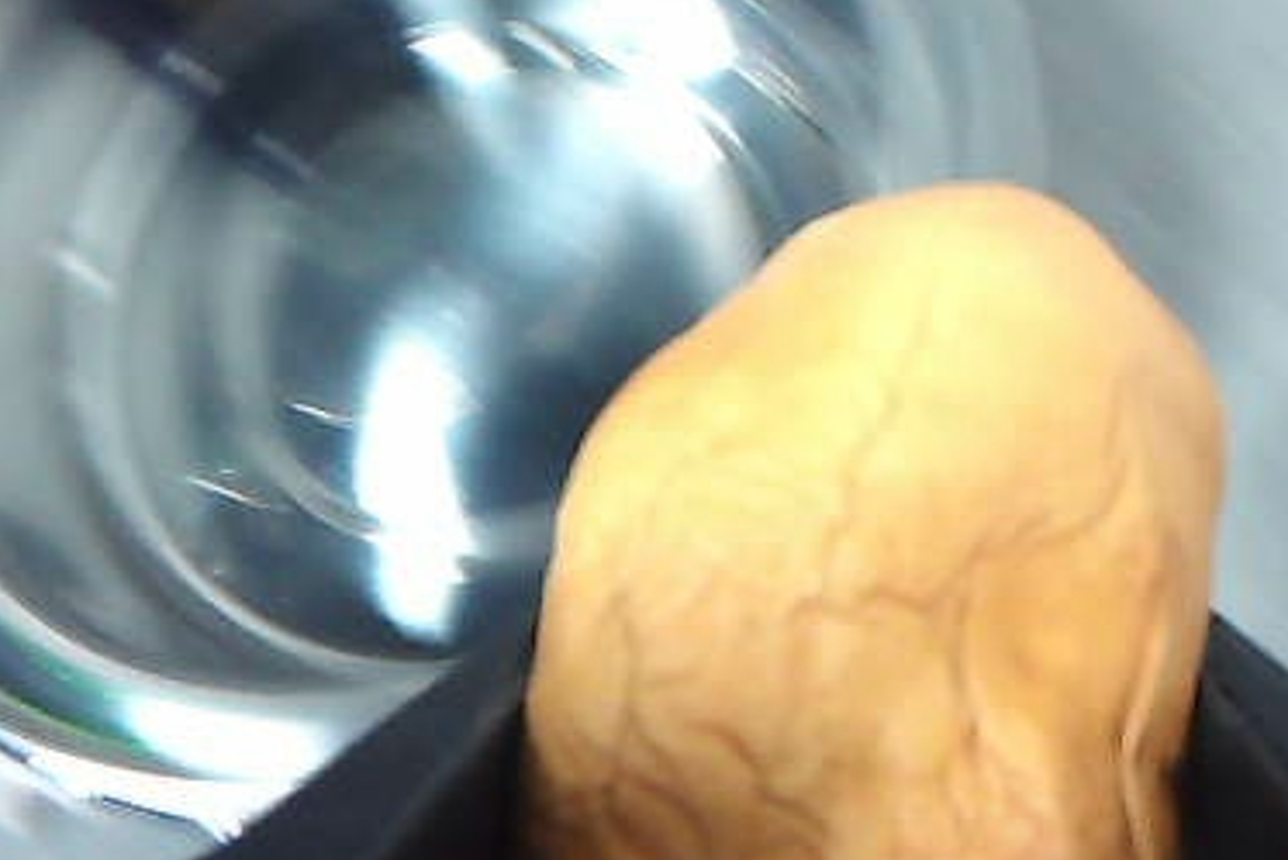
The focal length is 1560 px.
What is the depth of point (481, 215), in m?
0.399
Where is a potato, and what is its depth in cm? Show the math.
Location: (871, 637)
Edges: (541, 636), (1188, 690)
Size in the image = sqrt((1188 - 541)**2 + (690 - 636)**2) = 649 px
Physical size ~ 4.2 cm
Depth = focal length * physical size / size in the image = 1560 * 4.2 / 649 = 10.1 cm
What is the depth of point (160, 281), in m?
0.385
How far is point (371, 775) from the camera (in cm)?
9.6
